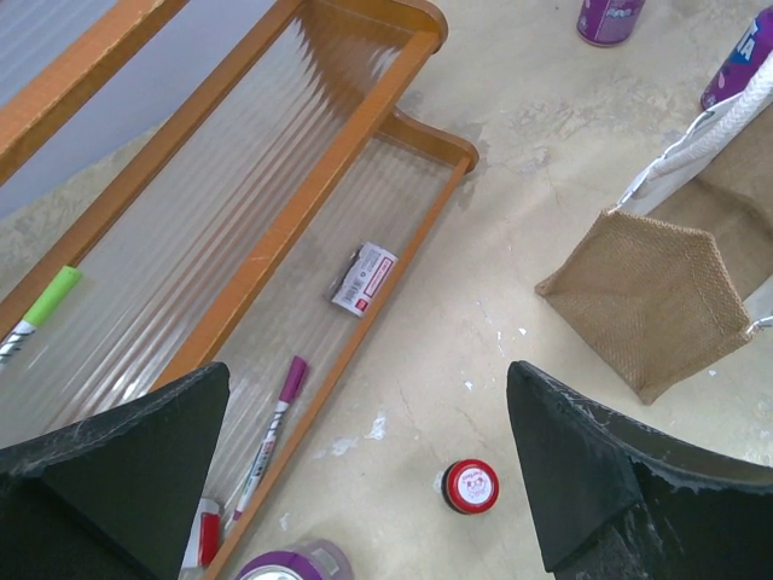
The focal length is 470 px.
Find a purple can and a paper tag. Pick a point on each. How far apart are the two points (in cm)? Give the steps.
Purple can: at (608, 21), depth ~ 52.8 cm
Paper tag: at (375, 262), depth ~ 44.6 cm
Difference across the image ~ 38.3 cm
Depth difference = 52.8 - 44.6 = 8.2 cm
Distance = sqrt(difference across the image**2 + depth difference**2) = sqrt(38.3**2 + 8.2**2) = 39.2 cm
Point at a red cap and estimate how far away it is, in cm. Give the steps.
Location: (471, 482)
Edges: (472, 459), (472, 512)
Apparent size = 512 - 459 = 53 px
True size ~ 3.4 cm
Depth = focal length * true size / apparent size = 470 * 3.4 / 53 = 30.2 cm
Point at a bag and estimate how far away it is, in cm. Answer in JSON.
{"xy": [664, 286], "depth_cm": 33.6}
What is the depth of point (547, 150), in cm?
51.0
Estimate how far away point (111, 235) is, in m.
0.323
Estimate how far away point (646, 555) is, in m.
0.069
